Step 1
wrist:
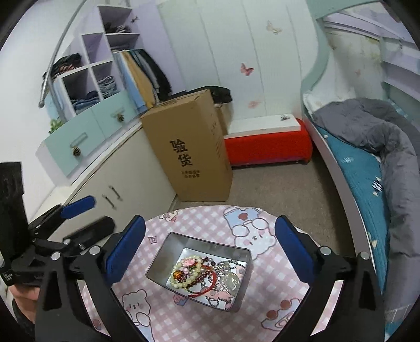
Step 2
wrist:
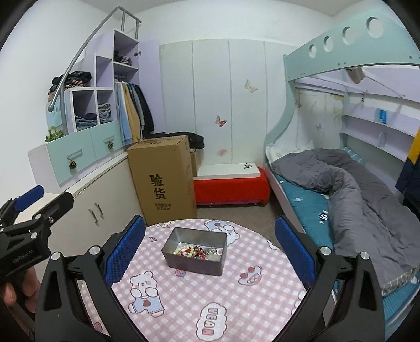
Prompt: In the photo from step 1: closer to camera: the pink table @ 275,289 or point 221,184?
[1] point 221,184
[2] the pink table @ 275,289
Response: [2] the pink table @ 275,289

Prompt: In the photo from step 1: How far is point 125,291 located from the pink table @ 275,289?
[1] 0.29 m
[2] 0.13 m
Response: [1] 0.29 m

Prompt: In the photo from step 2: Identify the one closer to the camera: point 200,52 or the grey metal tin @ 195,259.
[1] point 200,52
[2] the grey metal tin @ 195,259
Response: [2] the grey metal tin @ 195,259

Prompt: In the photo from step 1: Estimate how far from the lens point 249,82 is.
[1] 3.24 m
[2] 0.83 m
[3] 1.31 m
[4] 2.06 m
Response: [3] 1.31 m

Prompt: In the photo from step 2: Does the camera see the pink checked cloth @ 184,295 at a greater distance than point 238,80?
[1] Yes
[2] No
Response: [2] No

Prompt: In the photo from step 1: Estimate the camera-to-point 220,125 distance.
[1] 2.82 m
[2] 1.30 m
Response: [2] 1.30 m

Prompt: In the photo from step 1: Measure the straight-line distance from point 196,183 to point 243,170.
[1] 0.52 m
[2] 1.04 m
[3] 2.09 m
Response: [1] 0.52 m

